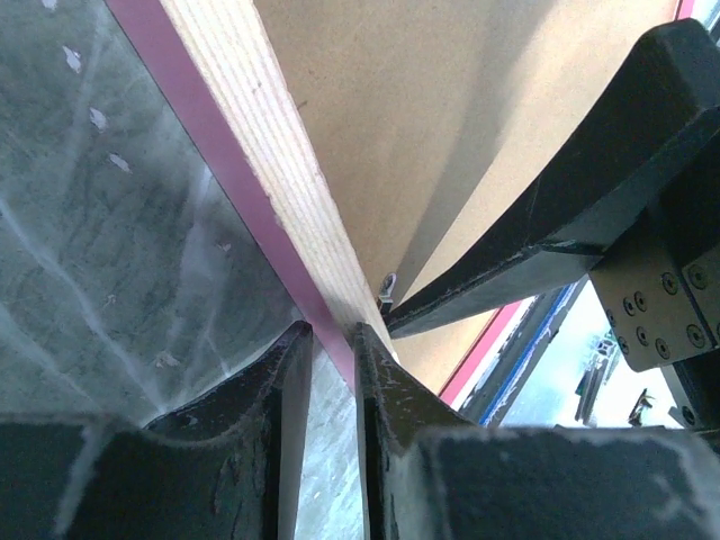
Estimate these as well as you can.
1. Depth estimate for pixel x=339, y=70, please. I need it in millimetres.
roughly 115 millimetres
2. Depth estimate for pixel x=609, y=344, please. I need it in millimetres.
roughly 862 millimetres
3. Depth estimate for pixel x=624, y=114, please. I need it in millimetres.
roughly 104 millimetres
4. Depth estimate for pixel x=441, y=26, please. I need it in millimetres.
roughly 137 millimetres
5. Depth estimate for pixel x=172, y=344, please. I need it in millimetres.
roughly 121 millimetres
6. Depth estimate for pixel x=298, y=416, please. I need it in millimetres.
roughly 117 millimetres
